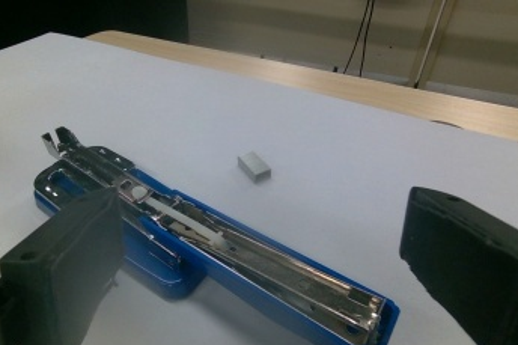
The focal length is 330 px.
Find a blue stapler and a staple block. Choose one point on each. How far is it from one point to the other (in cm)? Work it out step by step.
Blue stapler: pixel (187, 244), depth ≈ 14.3 cm
Staple block: pixel (256, 169), depth ≈ 21.8 cm
Gap in the image plane ≈ 5.0 cm
Depth gap = 21.8 − 14.3 = 7.5 cm
Distance = √(gap in the image plane² + depth gap²) = √(5.0² + 7.5²) = 9.0 cm
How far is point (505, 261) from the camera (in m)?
0.063
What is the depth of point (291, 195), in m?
0.208
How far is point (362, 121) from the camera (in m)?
0.266
